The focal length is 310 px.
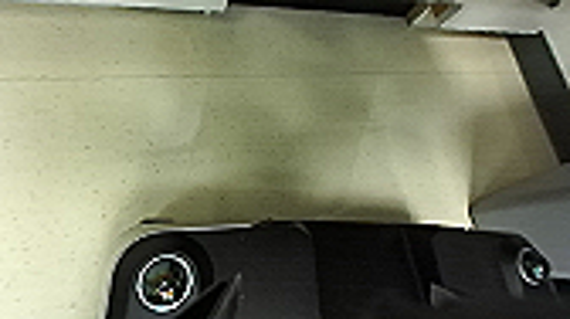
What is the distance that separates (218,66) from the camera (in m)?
0.76

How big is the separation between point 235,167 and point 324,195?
0.23 meters

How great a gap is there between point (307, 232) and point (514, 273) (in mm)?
350

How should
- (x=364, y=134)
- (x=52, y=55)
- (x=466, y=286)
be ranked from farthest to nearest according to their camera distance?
(x=364, y=134) → (x=52, y=55) → (x=466, y=286)

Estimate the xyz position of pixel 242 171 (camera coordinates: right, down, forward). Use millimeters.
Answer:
(-97, 27, 707)

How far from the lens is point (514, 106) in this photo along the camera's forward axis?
3.571ft

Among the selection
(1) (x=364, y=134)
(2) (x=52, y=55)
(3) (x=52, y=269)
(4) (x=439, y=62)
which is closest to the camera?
(3) (x=52, y=269)

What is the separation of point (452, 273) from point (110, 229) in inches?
23.68

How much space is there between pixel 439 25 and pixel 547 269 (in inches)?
29.88

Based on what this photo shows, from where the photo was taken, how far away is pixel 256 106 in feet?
2.50

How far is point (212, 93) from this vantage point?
28.89 inches

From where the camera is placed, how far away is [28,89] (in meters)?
0.62

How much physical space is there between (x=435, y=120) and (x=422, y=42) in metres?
0.28

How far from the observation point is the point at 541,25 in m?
1.04

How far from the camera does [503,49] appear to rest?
1.15 m

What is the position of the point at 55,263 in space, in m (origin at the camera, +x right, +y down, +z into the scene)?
(-0.413, 0.187, 0.556)

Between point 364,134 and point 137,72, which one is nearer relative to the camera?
point 137,72

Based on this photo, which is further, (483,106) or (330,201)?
(483,106)

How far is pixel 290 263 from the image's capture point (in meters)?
0.38

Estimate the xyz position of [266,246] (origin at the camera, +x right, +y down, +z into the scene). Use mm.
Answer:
(-23, 106, 378)

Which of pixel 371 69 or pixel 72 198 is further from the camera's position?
pixel 371 69

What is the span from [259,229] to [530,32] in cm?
123.6

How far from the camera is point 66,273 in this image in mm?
555
